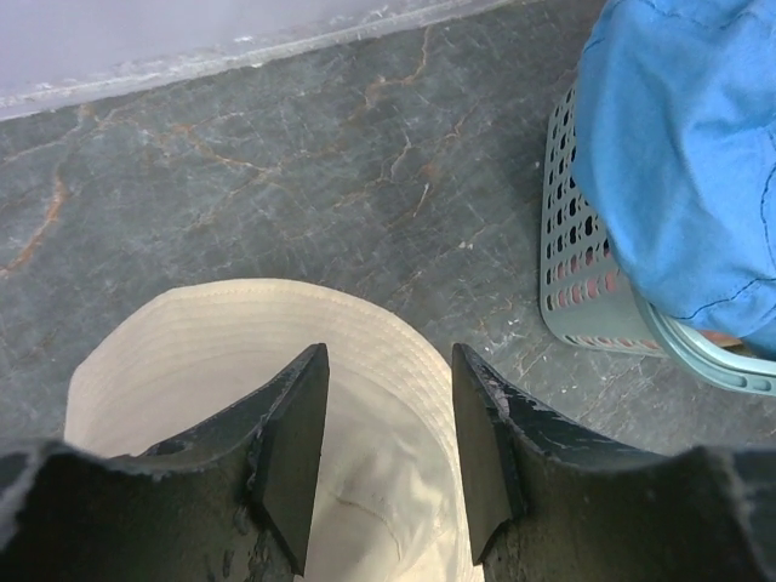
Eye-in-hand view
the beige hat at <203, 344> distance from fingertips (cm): 12.2
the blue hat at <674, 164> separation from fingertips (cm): 13.7
